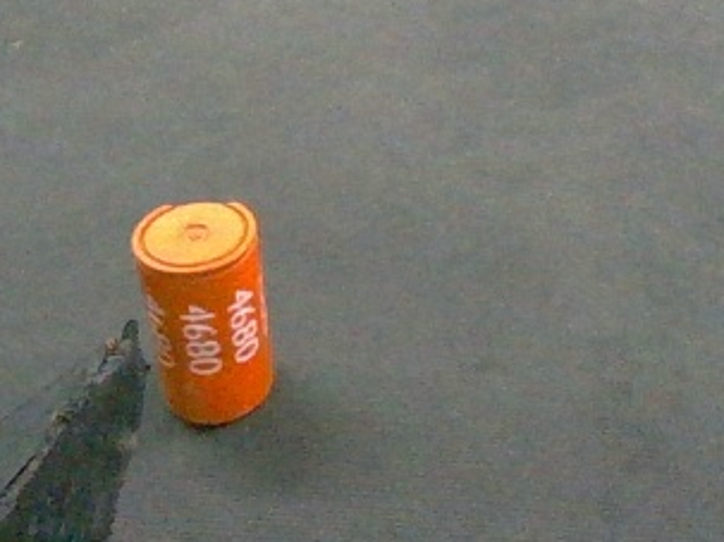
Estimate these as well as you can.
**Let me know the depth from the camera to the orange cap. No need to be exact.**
Close to 14 in.

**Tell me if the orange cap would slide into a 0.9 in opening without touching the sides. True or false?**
false

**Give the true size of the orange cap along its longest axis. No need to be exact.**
close to 4 in

